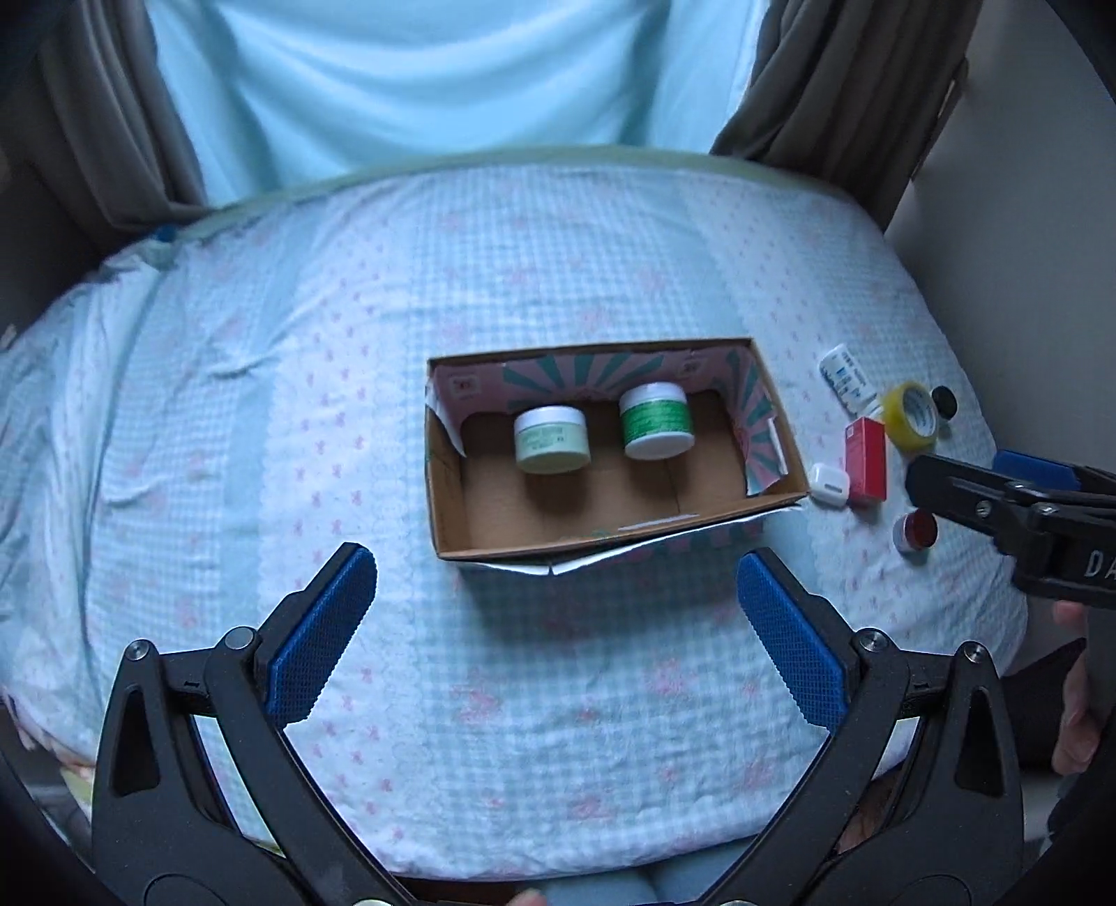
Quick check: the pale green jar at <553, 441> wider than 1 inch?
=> yes
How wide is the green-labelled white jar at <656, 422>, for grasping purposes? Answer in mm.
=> Looks like 70 millimeters.
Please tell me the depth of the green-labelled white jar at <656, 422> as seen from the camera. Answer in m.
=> Maybe 0.406 meters.
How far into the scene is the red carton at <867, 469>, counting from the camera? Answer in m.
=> Somewhere near 0.438 meters.
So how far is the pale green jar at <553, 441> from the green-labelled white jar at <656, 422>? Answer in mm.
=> approx 101 millimeters
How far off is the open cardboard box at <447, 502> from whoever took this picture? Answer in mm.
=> Close to 360 millimeters.
